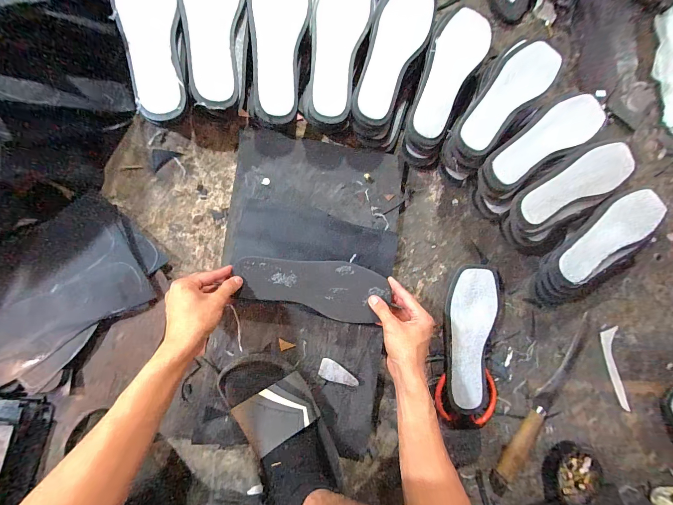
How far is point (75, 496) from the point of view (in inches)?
9.61

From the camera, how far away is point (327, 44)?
0.47 meters

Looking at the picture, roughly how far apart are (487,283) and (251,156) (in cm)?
46.8

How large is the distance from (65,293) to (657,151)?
1.18 metres

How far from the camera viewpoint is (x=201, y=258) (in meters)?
0.48

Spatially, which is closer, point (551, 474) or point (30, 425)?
point (30, 425)

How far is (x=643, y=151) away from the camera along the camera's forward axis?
25.65 inches

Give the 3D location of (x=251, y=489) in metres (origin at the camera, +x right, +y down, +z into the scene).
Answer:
(-0.135, 0.377, 0.462)

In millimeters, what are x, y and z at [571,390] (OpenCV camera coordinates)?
(454, 267, 561)

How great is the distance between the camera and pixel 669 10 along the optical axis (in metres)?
0.65

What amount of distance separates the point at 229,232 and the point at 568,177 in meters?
0.58

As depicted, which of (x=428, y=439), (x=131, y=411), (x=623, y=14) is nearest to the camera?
(x=131, y=411)

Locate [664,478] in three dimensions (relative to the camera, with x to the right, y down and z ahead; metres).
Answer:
(0.641, 0.442, 0.567)

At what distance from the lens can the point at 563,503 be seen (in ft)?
1.69

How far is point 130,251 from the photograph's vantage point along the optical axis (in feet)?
1.46

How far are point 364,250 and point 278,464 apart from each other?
0.34m

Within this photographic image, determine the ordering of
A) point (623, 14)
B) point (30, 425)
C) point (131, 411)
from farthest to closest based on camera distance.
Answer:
point (623, 14)
point (30, 425)
point (131, 411)

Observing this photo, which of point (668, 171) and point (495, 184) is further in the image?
point (668, 171)

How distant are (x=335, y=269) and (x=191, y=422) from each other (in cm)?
33.0

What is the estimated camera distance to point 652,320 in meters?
0.60

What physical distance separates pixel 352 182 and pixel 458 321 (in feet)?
1.02

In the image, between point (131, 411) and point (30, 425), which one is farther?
point (30, 425)

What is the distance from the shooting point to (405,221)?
1.783 ft
